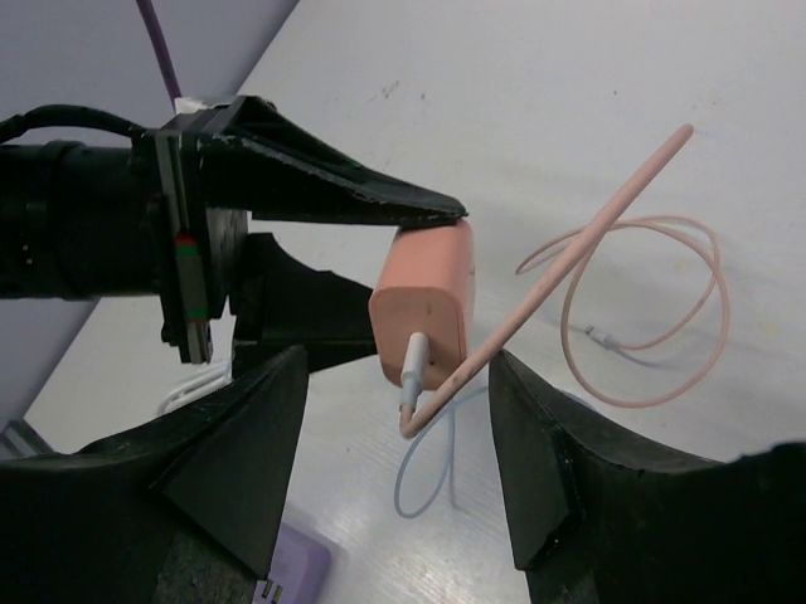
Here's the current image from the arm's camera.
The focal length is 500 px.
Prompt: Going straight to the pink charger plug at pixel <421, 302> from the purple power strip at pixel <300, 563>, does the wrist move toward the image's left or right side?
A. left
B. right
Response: B.

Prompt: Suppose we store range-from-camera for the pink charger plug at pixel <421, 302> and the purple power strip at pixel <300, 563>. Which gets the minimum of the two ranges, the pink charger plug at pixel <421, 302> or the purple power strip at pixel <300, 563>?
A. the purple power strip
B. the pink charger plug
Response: B.

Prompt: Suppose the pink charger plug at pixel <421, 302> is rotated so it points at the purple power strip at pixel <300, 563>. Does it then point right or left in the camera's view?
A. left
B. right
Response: A.

